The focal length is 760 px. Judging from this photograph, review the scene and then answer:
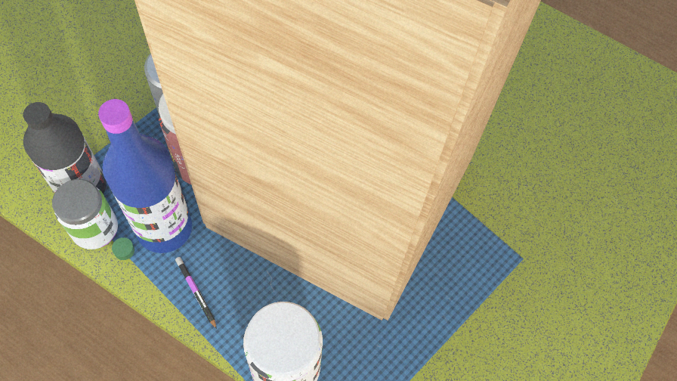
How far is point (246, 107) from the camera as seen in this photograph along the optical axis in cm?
66.4

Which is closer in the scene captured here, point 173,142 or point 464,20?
point 464,20

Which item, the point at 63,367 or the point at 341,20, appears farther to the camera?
the point at 63,367

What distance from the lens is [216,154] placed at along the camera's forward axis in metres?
0.791

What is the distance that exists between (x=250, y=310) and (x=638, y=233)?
0.544 meters

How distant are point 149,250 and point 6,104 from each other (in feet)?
1.045

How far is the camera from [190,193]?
3.449ft

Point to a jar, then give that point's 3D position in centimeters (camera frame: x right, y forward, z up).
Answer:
(283, 344), at (-5.9, 81.6, -16.5)

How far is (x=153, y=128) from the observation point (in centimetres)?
109.2

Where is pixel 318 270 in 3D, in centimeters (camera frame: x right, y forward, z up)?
(-2.5, 94.4, -9.9)

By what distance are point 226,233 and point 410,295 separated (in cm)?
25.7

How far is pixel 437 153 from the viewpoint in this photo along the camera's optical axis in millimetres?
568

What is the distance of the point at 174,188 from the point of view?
896 millimetres

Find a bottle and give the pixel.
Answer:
[59, 148]

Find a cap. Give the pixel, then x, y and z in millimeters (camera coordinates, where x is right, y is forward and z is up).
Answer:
(123, 249), at (-283, 1000, -77)

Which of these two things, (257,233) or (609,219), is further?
(609,219)

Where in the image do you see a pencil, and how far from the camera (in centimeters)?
[196, 291], 98.5 centimeters

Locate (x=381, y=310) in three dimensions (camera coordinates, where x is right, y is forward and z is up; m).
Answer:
(0.054, 0.953, -0.150)

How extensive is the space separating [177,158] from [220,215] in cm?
10.0

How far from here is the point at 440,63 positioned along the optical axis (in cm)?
47.6

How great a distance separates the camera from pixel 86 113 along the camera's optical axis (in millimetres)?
1099
